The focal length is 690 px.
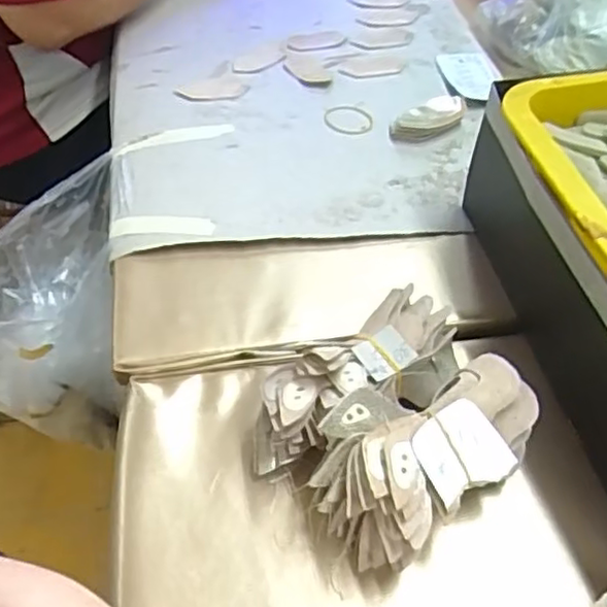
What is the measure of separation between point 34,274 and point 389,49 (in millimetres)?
418

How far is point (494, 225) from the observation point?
1.683ft

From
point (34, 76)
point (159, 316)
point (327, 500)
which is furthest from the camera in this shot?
point (34, 76)

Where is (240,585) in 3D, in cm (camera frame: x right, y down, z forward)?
(-3.4, 15.3, 37.3)

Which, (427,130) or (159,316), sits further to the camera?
(427,130)

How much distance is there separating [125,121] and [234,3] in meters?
0.227

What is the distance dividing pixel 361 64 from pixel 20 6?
0.325 m

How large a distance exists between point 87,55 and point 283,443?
56.3cm

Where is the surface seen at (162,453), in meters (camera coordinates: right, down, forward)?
(-0.086, 0.092, 0.421)

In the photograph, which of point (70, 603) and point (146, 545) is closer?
point (70, 603)

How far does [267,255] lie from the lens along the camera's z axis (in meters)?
0.523

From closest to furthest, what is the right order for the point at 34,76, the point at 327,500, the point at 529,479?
the point at 327,500 < the point at 529,479 < the point at 34,76

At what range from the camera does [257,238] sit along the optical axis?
52.4 cm

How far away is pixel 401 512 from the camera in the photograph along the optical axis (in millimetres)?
341

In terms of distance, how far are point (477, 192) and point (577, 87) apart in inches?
4.01

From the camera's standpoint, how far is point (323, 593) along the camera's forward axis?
1.207ft

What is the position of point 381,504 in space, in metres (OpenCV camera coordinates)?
(0.039, 0.101, 0.343)

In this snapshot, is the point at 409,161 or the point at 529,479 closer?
the point at 529,479

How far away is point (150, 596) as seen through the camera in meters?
0.369

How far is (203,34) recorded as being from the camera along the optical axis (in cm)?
72.7

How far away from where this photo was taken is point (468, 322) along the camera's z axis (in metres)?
0.489

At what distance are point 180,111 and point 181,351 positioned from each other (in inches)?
10.88

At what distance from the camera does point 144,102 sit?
650 mm
